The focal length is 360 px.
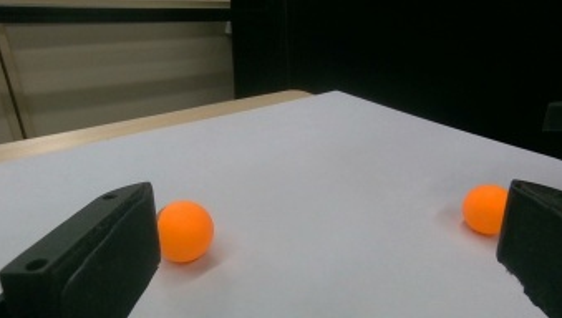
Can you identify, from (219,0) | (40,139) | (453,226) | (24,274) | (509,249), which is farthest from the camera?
(219,0)

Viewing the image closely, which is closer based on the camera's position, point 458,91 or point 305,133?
point 305,133

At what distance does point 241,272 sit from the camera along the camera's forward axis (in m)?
0.237

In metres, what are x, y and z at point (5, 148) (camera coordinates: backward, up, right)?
(-0.437, 0.013, -0.328)

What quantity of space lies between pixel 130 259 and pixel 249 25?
1.335 metres

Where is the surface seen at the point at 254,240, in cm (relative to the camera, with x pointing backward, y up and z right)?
(-26.7, -6.1, -2.0)

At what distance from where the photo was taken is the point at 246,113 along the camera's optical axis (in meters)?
0.508

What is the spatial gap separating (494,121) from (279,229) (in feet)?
2.410

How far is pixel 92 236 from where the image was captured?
6.5 cm

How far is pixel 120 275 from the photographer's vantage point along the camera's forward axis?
7.3 cm

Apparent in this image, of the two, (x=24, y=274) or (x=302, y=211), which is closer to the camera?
(x=24, y=274)

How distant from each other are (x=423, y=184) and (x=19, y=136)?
145.2cm

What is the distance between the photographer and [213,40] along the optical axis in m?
1.695

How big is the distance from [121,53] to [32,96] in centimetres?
35.3

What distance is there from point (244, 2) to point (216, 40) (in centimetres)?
46.6

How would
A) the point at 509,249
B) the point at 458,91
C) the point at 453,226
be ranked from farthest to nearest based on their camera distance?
the point at 458,91
the point at 453,226
the point at 509,249

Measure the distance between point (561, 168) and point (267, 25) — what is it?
44.16 inches

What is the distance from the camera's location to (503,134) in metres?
0.800

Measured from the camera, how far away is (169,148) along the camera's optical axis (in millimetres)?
398

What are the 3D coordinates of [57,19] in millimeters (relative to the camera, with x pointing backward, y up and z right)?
(-1202, 455, -727)

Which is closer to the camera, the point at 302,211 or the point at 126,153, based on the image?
the point at 302,211

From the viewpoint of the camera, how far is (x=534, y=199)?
73 millimetres

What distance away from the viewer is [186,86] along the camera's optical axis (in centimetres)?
168.7
